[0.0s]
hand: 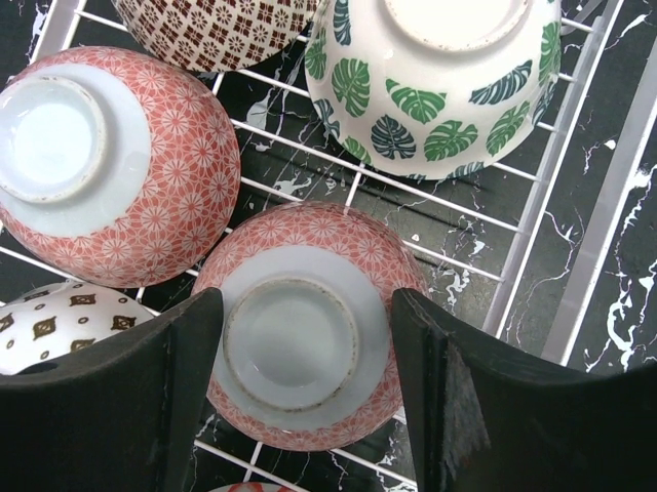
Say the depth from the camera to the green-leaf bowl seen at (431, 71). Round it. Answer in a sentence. That's 15 cm.
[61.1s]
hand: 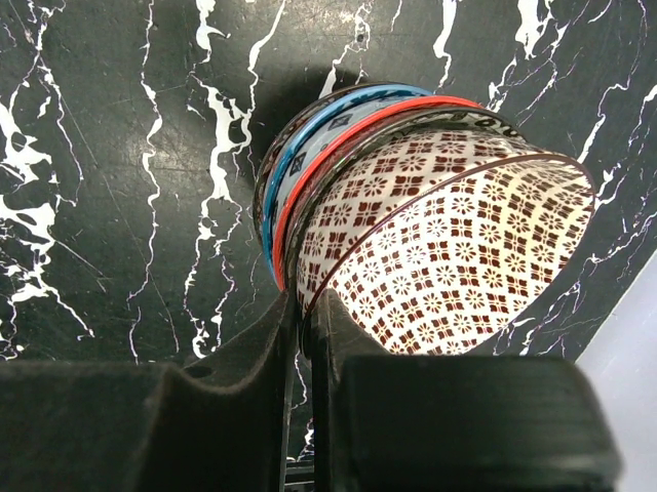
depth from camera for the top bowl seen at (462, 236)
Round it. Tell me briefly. Looks like 18 cm.
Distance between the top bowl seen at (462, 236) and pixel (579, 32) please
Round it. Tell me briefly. Just about 17 cm.
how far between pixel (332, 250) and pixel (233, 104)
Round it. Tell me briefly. approx 14 cm
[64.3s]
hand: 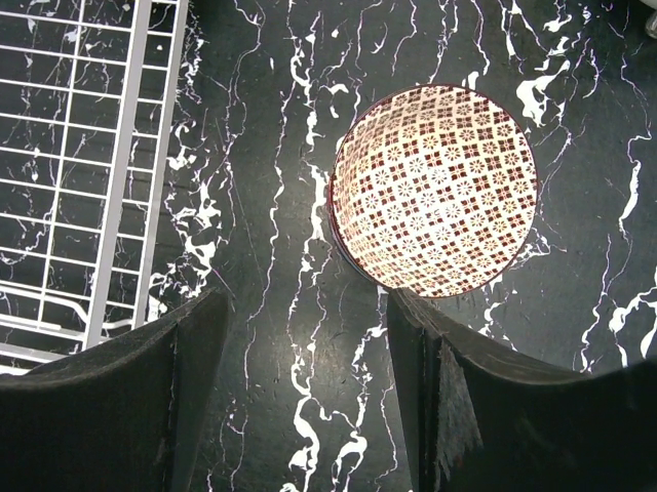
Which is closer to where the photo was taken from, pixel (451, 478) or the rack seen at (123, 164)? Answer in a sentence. I'd say pixel (451, 478).
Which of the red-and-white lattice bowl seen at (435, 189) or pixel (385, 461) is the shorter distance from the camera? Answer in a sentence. The red-and-white lattice bowl seen at (435, 189) is closer to the camera.
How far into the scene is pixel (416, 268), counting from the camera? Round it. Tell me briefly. Approximately 24 cm.
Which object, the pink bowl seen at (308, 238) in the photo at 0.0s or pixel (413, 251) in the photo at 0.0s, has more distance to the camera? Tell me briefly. Pixel (413, 251) in the photo at 0.0s, I'd say.
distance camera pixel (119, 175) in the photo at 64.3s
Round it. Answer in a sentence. It's about 25 cm away.
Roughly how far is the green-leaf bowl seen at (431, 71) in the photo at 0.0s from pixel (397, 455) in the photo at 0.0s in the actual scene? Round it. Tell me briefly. Roughly 21 cm in a straight line.
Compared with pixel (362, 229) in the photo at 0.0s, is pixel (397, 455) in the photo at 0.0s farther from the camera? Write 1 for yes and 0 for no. 1
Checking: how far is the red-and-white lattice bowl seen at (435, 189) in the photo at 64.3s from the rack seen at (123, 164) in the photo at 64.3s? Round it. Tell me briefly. approx 20 cm
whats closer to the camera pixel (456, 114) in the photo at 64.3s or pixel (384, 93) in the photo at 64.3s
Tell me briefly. Looks like pixel (456, 114) in the photo at 64.3s.
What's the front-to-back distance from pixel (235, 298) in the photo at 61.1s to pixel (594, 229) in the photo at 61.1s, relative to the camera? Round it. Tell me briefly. About 6 cm.
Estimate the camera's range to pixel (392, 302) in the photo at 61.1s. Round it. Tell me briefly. About 19 cm.
